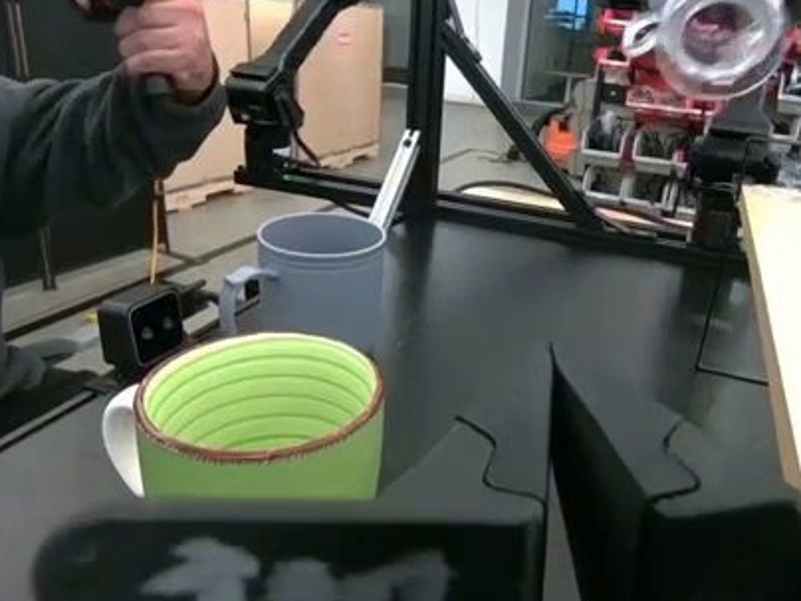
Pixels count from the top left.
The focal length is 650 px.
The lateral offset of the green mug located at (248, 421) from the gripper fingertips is 11 centimeters to the left.
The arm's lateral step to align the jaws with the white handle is 17 centimeters to the left.
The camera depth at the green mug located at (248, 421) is 28 centimeters.
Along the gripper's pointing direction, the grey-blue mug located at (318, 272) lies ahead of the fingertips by 30 centimeters.
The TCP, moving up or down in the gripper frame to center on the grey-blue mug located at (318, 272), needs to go 11 centimeters down.
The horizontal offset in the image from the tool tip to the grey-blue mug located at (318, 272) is 12 centimeters to the left.
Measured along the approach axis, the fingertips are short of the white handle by 13 centimeters.
